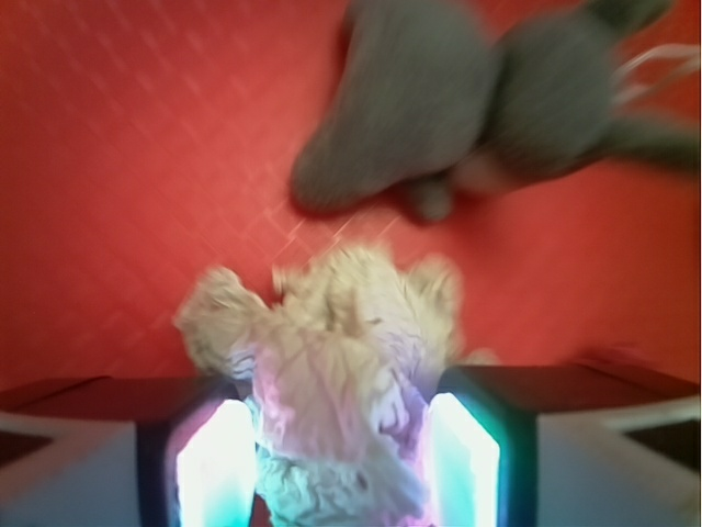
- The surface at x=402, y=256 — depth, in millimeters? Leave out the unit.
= 97
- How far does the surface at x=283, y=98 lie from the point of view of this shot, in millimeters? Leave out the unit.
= 94
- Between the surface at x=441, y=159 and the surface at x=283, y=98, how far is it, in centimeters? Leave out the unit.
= 4.6
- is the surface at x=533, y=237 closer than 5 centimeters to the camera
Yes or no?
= no
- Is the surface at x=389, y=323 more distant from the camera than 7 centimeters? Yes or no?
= yes
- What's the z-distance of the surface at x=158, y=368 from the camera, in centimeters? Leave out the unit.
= 8.8
